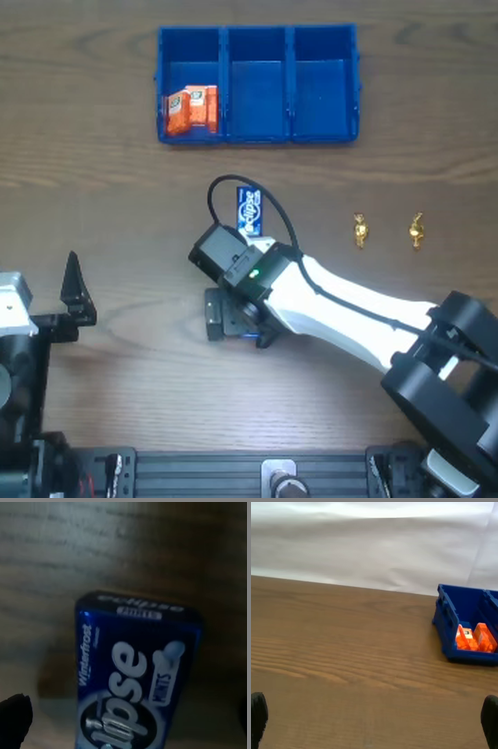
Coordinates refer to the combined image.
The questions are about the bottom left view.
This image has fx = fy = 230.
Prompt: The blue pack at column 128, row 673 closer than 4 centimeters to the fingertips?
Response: Yep

